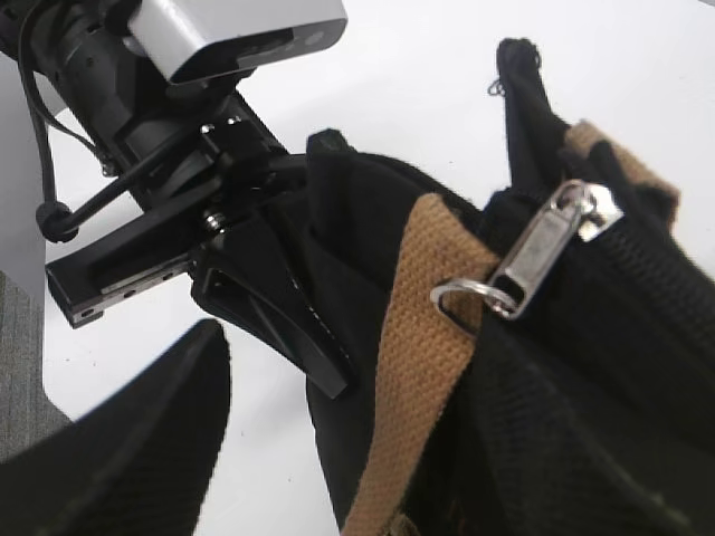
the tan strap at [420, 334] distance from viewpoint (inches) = 6
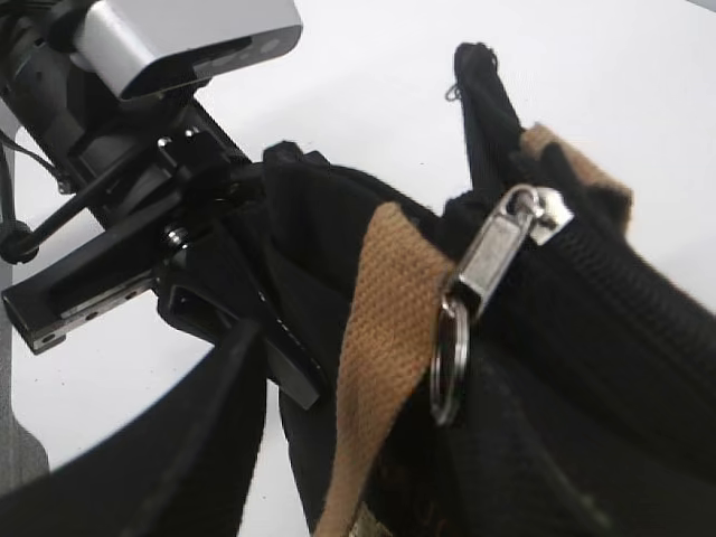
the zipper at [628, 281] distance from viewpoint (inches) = 4
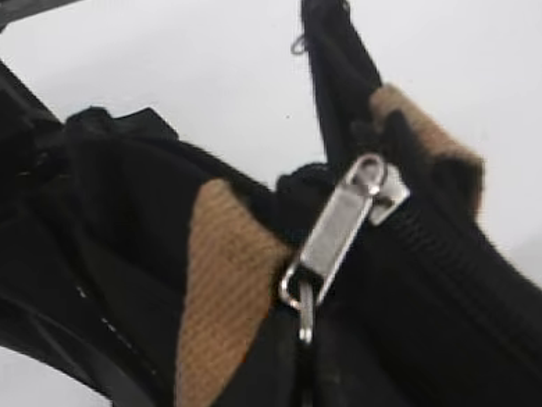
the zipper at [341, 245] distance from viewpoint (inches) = 5
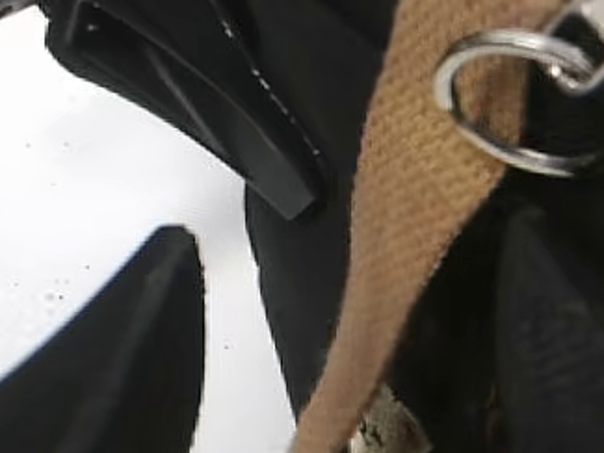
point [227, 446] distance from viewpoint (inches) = 12
